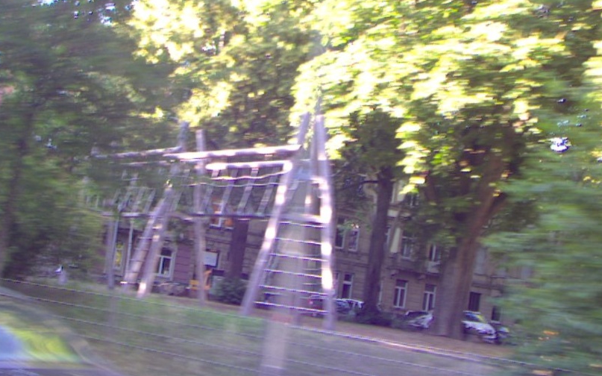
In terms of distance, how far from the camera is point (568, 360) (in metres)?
7.38

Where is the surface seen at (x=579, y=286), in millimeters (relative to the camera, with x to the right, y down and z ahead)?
(3042, 1048, 8218)

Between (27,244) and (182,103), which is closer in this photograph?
(182,103)

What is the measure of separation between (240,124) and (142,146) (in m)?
14.8

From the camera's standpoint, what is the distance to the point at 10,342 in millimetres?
3414

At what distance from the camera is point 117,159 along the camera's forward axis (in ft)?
27.8

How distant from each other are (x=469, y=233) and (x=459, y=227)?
17.2 inches

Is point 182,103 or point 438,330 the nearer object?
point 182,103

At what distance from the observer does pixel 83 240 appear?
13.0 m

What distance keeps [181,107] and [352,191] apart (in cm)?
2477

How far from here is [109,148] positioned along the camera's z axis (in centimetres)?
849

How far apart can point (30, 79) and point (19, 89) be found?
2.47 ft

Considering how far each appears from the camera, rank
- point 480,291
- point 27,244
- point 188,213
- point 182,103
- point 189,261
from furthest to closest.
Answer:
point 480,291 > point 189,261 > point 188,213 > point 27,244 > point 182,103

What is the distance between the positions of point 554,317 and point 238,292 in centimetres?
1861

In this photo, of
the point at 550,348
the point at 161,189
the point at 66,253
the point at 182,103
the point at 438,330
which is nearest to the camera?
the point at 550,348

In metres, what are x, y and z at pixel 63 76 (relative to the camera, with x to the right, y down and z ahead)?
(-2.45, -1.10, 7.64)

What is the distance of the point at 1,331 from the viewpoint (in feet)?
11.2

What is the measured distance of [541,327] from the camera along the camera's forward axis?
7920mm

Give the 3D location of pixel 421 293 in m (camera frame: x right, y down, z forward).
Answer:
(9.49, 8.13, 58.72)

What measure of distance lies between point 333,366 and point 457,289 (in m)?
14.7

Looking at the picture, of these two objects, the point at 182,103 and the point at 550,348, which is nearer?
the point at 550,348

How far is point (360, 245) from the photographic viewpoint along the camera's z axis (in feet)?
188

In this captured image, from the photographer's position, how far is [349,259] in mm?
56721
